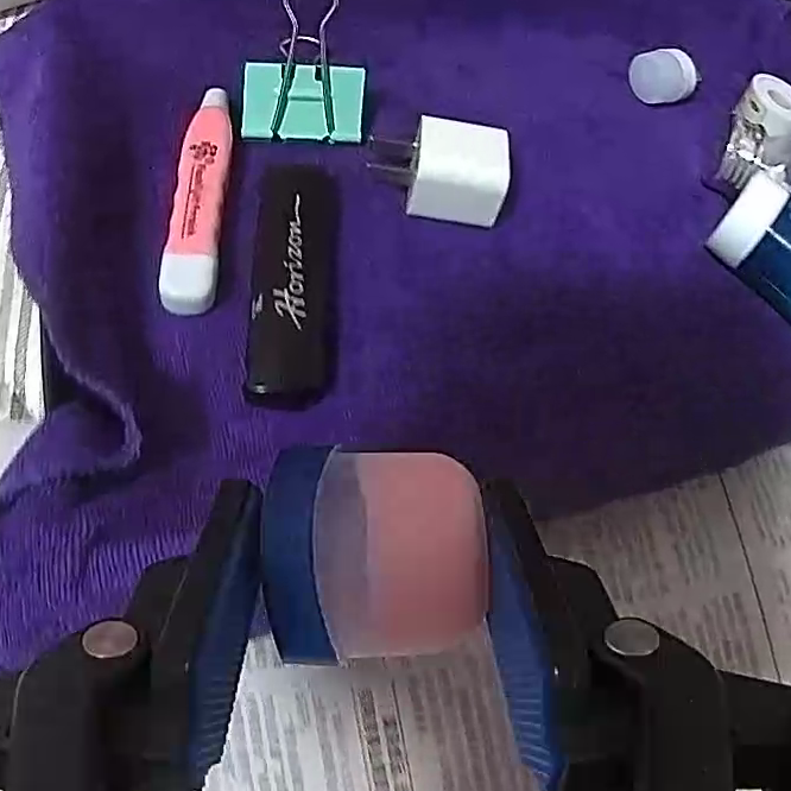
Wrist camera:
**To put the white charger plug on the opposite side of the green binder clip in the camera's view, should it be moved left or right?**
left

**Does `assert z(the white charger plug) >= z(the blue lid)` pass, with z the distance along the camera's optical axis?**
yes

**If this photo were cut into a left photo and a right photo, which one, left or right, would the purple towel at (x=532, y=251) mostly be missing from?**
left

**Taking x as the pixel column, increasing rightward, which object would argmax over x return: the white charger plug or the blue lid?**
the white charger plug

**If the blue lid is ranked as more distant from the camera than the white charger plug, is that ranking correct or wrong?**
wrong

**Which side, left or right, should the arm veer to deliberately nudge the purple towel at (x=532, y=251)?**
right

